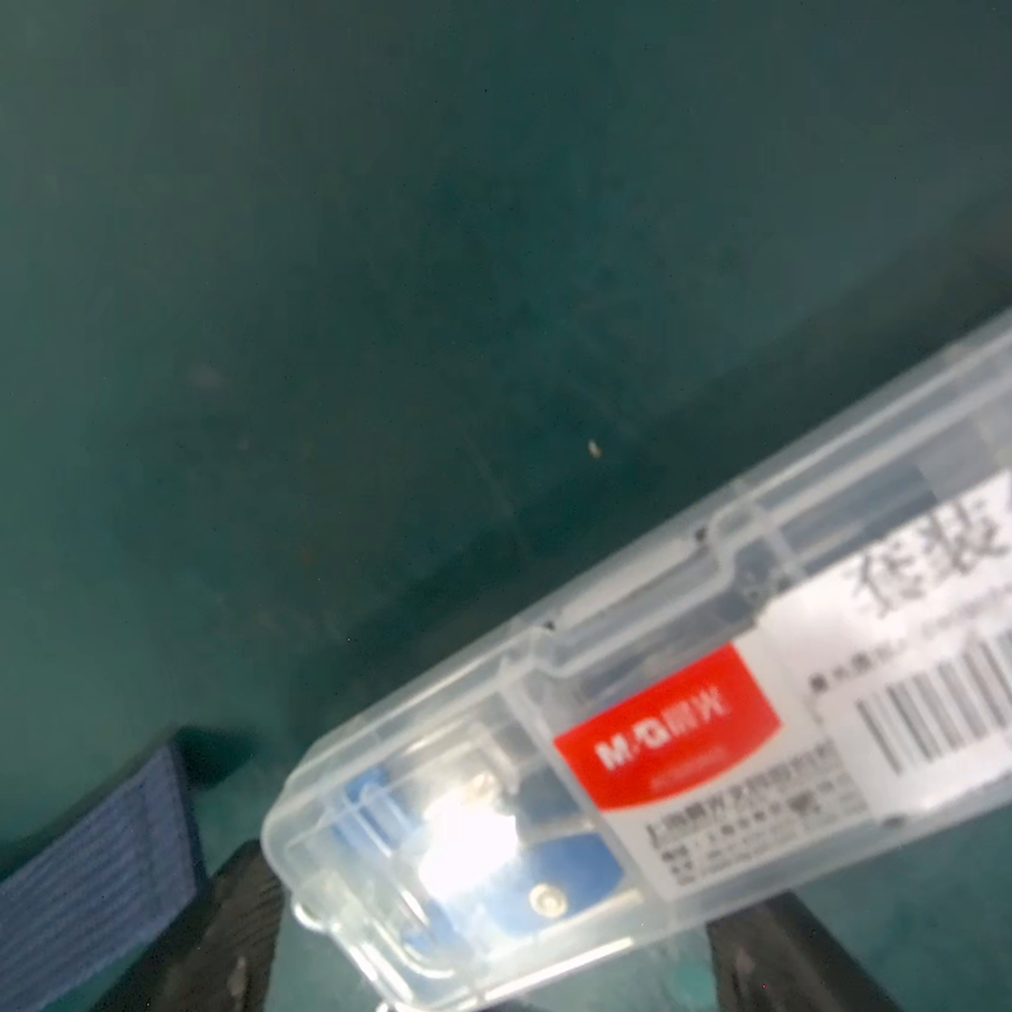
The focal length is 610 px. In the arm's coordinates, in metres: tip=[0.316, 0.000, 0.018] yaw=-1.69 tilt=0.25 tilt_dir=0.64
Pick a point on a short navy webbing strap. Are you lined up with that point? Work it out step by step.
Short navy webbing strap: pixel (84, 904)
Spot straight below the gripper: (472, 876)
Error right in the picture ≈ -0.065 m
Error up in the picture ≈ -0.011 m
Picture right, in the arm's axes = (cos(yaw), sin(yaw)) = (cos(-1.69), sin(-1.69)) = (-0.119, -0.993)
Picture up, in the arm's axes = (-sin(yaw), cos(yaw)) = (0.993, -0.119)
Move = error right × picture right + error up × picture up = -0.065 × (-0.119, -0.993) + (-0.011) × (0.993, -0.119) = (-0.003, 0.066) m
Target = tip + move = (0.316, 0.000) + (-0.003, 0.066) = (0.313, 0.066) m
Distance to move = √((-0.003)² + 0.066²) = 0.066 m
Lined up (within 0.02 m)? 0.066 ≥ 0.02, so no
